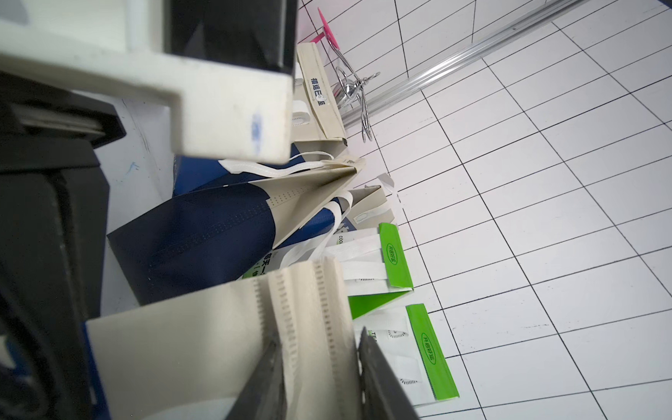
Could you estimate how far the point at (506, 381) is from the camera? 468 millimetres, roughly.
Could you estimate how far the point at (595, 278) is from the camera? 472 millimetres, roughly.
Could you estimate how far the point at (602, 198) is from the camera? 509 millimetres, roughly.
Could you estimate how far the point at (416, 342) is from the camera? 387 millimetres, roughly.
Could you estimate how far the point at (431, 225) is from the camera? 604 millimetres, roughly.
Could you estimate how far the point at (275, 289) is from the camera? 87 millimetres, roughly.
